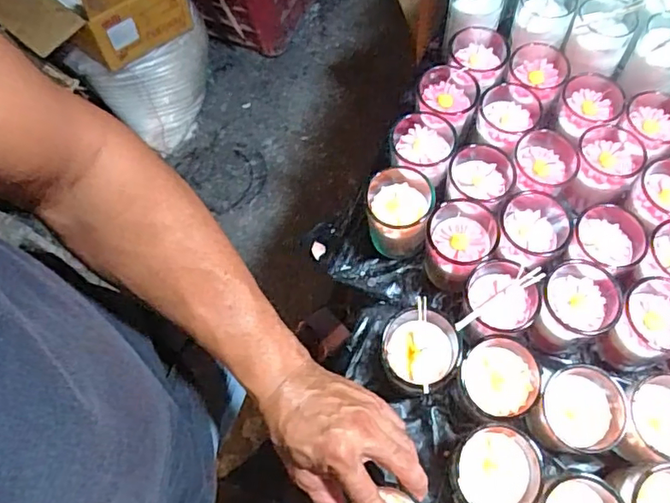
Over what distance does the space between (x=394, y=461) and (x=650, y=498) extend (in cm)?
21.9

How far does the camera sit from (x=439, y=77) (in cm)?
59.1

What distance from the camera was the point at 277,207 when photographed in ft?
4.797

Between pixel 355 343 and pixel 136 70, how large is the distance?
116.4cm

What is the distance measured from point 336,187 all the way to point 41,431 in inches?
49.39

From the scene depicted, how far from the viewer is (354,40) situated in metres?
1.641

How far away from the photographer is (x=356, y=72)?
5.275 feet

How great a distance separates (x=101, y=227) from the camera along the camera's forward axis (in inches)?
15.01

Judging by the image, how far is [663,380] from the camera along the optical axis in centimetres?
45.4

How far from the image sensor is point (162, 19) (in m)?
1.350

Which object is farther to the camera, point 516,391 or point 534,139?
point 534,139

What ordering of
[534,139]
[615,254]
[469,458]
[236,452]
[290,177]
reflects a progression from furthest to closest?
[290,177] → [236,452] → [534,139] → [615,254] → [469,458]

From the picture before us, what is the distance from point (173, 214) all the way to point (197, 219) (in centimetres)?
2.0

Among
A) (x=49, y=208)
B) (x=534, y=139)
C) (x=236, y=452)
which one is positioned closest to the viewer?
(x=49, y=208)

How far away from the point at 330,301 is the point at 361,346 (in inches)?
28.39

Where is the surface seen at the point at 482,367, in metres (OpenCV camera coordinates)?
(0.137, 0.106, 0.482)

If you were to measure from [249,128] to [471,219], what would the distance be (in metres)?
1.149

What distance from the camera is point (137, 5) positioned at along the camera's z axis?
131.7 cm

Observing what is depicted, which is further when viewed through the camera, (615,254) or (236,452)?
(236,452)

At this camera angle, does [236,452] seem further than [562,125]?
Yes

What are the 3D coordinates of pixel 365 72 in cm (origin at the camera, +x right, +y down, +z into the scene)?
(9.6, -55.6, 159.4)

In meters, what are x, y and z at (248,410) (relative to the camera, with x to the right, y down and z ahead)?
(-0.191, 0.359, 1.272)

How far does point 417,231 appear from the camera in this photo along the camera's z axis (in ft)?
1.742
